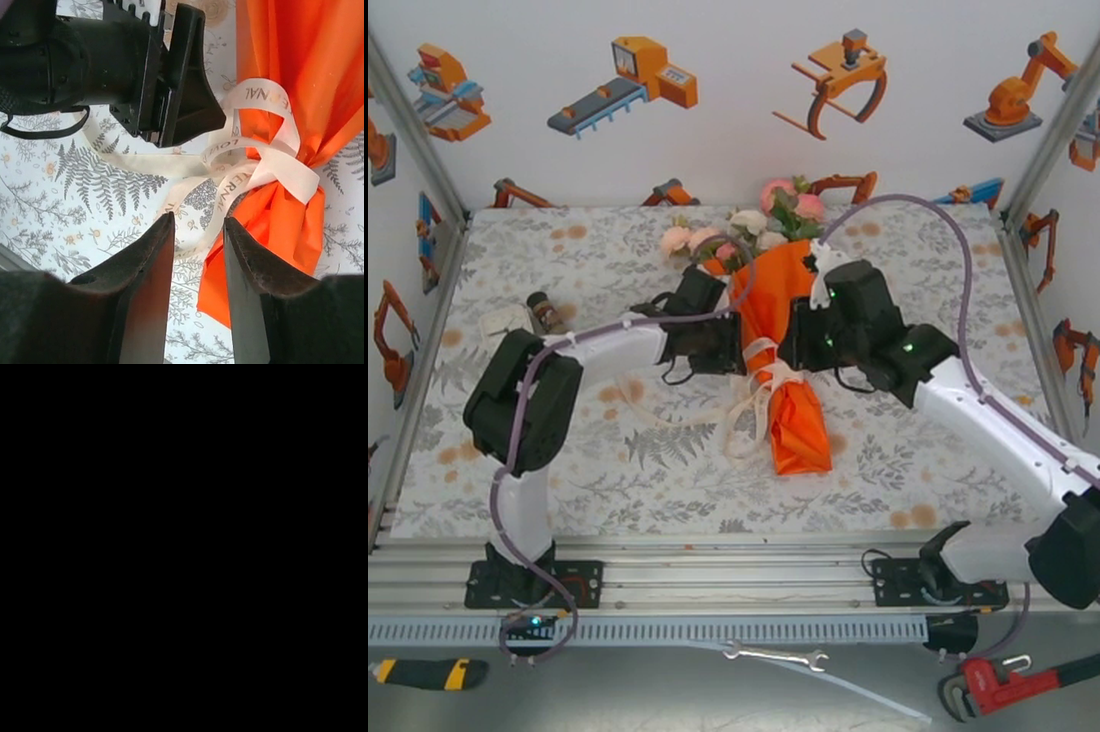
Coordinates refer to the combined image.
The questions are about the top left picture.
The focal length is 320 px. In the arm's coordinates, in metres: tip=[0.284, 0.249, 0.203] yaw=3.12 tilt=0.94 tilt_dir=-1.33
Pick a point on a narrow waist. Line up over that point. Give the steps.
Narrow waist: pixel (266, 150)
Spot straight below the gripper: (253, 206)
Offset right in the picture ≈ 0.013 m
Offset up in the picture ≈ 0.046 m
Picture right, in the arm's axes = (cos(yaw), sin(yaw)) = (cos(3.12), sin(3.12)) = (-1.000, 0.022)
Picture up, in the arm's axes = (-sin(yaw), cos(yaw)) = (-0.022, -1.000)
Move = offset right × picture right + offset up × picture up = 0.013 × (-1.000, 0.022) + 0.046 × (-0.022, -1.000) = (-0.014, -0.046) m
Goal = tip + move = (0.284, 0.249) + (-0.014, -0.046) = (0.270, 0.203) m
Distance to move = √((-0.014)² + (-0.046)²) = 0.048 m
Already lined up (within 0.02 m)? 0.048 ≥ 0.02, so no
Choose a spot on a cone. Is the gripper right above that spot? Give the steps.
Cone: pixel (330, 60)
Spot straight below the gripper: (253, 206)
Offset right in the picture ≈ 0.063 m
Offset up in the picture ≈ 0.108 m
Picture right, in the arm's axes = (cos(yaw), sin(yaw)) = (cos(3.12), sin(3.12)) = (-1.000, 0.022)
Picture up, in the arm's axes = (-sin(yaw), cos(yaw)) = (-0.022, -1.000)
Move = offset right × picture right + offset up × picture up = 0.063 × (-1.000, 0.022) + 0.108 × (-0.022, -1.000) = (-0.065, -0.107) m
Goal = tip + move = (0.284, 0.249) + (-0.065, -0.107) = (0.219, 0.142) m
Distance to move = √((-0.065)² + (-0.107)²) = 0.125 m
Lined up (within 0.02 m)? 0.125 ≥ 0.02, so no
